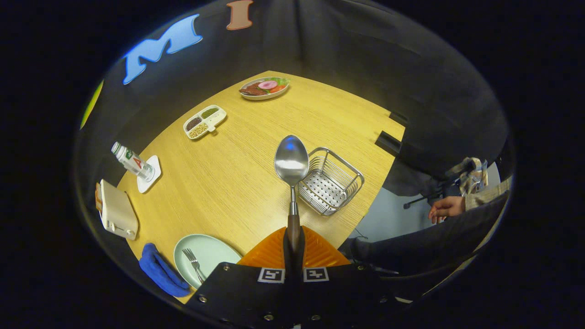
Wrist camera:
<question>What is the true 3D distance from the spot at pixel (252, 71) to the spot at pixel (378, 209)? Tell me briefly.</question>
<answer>Roughly 147.0 centimetres.</answer>
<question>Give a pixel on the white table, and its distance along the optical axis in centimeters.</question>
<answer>I can't answer that: there isn't a white table in the photo.</answer>
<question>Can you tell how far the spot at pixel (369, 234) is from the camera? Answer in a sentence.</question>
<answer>I'd say 97.8 centimetres.</answer>
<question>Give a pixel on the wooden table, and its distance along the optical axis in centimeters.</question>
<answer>(237, 160), 35.8 centimetres</answer>
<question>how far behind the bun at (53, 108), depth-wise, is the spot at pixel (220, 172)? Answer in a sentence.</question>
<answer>I don't see any bun in this image.</answer>
